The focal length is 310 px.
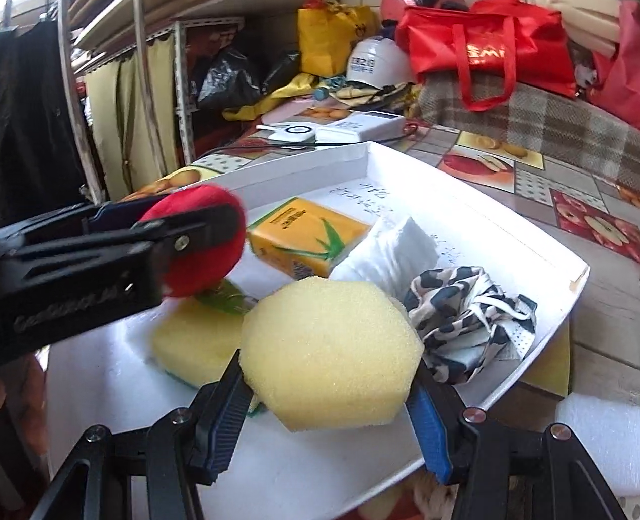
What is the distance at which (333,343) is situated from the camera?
0.342 feet

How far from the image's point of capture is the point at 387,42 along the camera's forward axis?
2.242ft

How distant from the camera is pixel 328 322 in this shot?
0.112m

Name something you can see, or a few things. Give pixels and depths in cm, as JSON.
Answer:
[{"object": "pale yellow hexagonal foam block", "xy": [331, 352], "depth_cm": 10.1}]

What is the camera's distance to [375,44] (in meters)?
0.702

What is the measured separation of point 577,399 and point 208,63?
1.211 m

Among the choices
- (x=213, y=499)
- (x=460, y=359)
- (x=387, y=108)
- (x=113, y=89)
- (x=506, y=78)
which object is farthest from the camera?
(x=113, y=89)

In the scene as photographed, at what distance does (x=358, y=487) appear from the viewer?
10.4 centimetres

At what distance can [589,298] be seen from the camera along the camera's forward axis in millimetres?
179

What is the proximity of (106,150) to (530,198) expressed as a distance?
5.878 feet

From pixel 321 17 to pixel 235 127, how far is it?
22.66 inches

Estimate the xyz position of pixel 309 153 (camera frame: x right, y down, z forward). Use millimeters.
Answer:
(-11, -104, 291)

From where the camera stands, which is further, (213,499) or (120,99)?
(120,99)

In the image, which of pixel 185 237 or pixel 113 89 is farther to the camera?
pixel 113 89

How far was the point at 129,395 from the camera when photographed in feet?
0.448

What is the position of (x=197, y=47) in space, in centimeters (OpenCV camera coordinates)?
(-43.0, -75.3, 84.0)

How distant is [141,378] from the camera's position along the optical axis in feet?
0.478

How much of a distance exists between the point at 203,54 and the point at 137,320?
3.594ft
